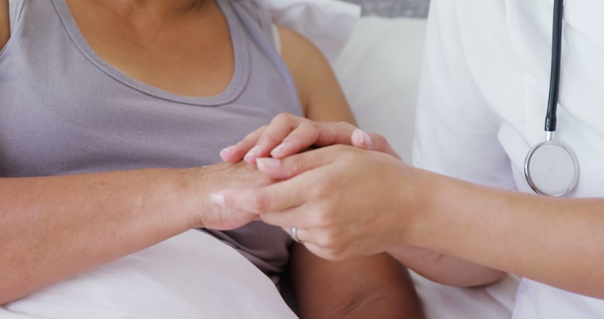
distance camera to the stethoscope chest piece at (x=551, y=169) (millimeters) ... 797
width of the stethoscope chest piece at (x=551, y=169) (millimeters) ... 45
